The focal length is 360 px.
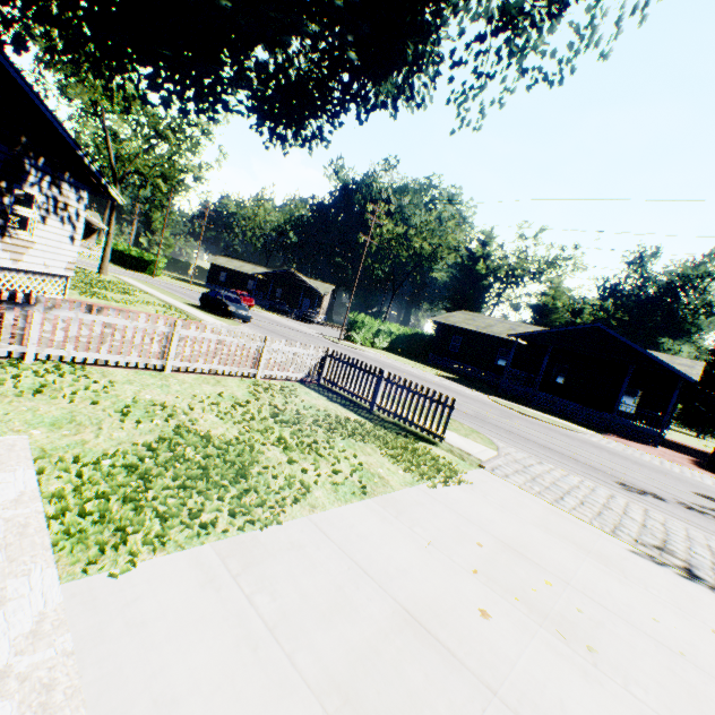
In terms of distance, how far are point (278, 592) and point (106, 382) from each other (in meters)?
5.80

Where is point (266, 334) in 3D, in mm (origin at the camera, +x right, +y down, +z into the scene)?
(-5533, -1383, 21989)

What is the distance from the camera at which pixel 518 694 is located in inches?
116

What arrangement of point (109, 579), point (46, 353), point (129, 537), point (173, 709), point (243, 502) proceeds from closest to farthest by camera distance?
point (173, 709) < point (109, 579) < point (129, 537) < point (243, 502) < point (46, 353)

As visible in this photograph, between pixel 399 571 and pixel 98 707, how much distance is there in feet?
9.10

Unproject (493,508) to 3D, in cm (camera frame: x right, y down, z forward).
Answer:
(241, 268, 641)

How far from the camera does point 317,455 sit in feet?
21.3

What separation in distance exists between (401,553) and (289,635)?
182 cm

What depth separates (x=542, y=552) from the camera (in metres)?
5.35

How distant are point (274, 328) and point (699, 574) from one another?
24821mm

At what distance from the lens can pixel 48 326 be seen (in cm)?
696

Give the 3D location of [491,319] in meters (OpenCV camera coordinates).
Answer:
(14.39, -4.02, 38.91)

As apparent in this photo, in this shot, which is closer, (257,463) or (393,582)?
(393,582)

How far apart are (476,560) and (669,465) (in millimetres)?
17474

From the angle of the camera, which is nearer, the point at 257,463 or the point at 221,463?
the point at 221,463

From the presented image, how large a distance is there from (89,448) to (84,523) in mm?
1557

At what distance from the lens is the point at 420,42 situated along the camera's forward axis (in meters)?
8.56

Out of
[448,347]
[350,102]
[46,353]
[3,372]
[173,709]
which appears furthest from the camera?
[448,347]

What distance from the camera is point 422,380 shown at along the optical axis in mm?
21584

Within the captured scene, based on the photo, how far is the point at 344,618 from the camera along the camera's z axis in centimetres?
318

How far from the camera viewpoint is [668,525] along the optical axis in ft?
26.5

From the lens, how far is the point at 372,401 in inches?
423

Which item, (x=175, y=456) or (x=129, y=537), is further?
(x=175, y=456)
